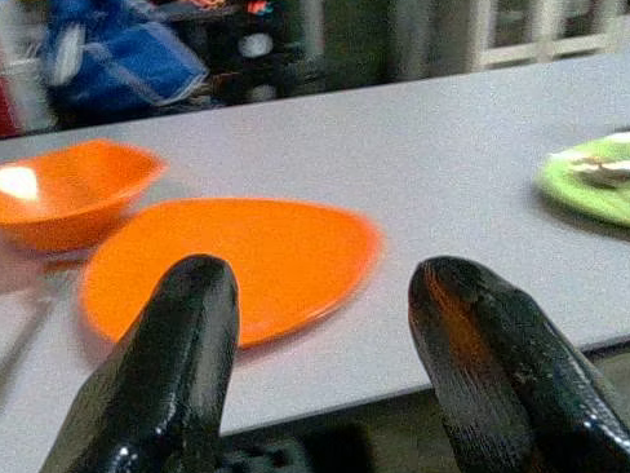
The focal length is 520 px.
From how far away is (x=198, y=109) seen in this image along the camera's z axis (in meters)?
0.962

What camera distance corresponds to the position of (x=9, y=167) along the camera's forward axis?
497 mm

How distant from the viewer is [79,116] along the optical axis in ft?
2.995

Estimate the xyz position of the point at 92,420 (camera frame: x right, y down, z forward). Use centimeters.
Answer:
(-2.6, 2.2, 6.0)

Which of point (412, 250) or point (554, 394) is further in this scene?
point (412, 250)

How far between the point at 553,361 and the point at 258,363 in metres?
0.241

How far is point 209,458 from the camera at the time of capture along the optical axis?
75mm

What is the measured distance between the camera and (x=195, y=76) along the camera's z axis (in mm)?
959

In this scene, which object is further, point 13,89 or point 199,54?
point 199,54

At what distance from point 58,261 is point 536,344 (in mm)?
421

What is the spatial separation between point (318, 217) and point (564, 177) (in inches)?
8.57

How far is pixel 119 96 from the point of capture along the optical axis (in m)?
0.915

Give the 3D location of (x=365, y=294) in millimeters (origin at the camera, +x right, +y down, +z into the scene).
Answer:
(33, 37, 341)

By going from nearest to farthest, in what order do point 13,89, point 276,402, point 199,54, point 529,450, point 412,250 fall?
1. point 529,450
2. point 276,402
3. point 412,250
4. point 13,89
5. point 199,54

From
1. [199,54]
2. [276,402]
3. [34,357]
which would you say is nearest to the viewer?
[276,402]

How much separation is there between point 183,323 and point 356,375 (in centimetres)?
22.0

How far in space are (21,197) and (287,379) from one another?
0.360m

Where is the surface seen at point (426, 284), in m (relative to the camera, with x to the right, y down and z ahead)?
(0.020, 0.009, 0.096)

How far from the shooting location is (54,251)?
1.421 ft

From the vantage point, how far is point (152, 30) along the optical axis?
3.082 feet

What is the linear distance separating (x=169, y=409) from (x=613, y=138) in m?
0.559

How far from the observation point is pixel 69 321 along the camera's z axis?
34.2cm

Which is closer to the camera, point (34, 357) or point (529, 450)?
point (529, 450)
